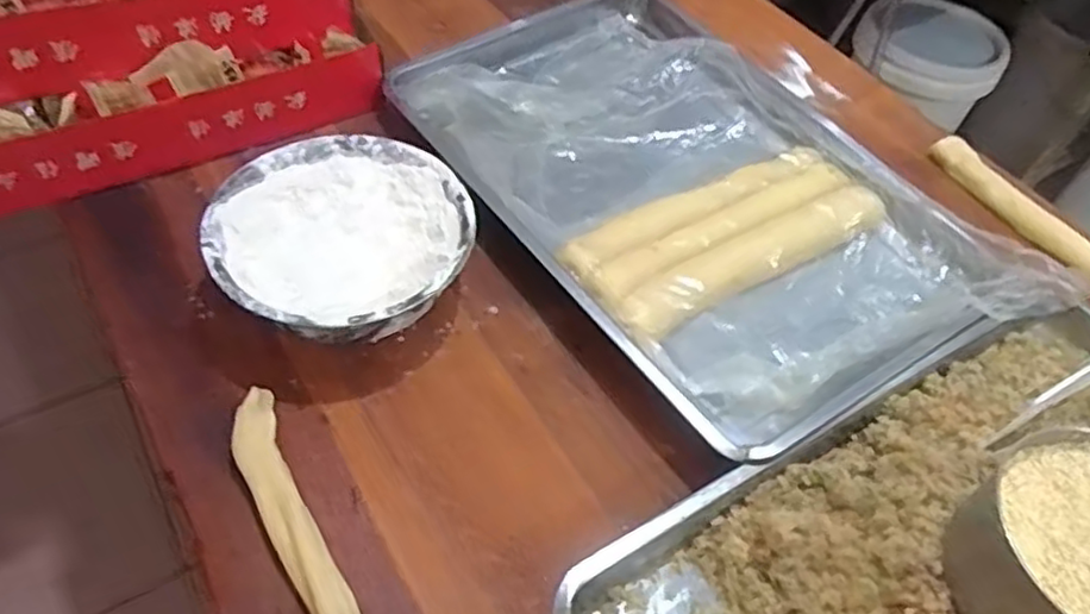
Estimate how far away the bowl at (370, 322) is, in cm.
69.5
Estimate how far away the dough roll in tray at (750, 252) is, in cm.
73.9
